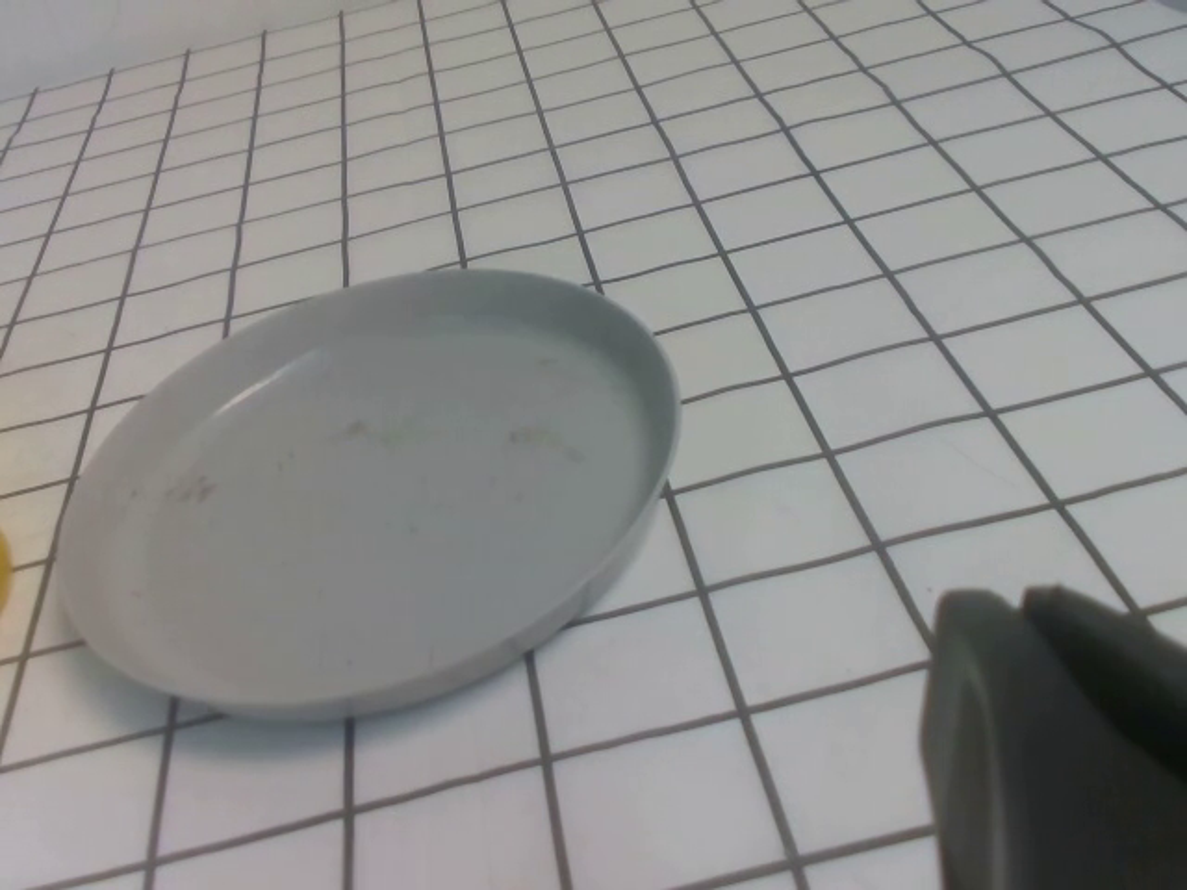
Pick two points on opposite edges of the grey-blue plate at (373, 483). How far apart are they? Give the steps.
Real span: about 18.7 cm
Edge pixels: (61, 591), (677, 406)
Apparent span = sqrt((677 - 61)^2 + (591 - 406)^2) = 643 px
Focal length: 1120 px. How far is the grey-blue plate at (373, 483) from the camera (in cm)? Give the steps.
Distance from the camera = focal length * real span / apparent span = 1120 * 18.7 / 643 = 32.6 cm
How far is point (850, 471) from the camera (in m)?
0.327
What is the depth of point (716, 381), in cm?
36.9
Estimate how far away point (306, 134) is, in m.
0.571
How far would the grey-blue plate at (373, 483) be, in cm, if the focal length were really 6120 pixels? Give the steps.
Distance from the camera = focal length * real span / apparent span = 6120 * 18.7 / 643 = 178.0 cm
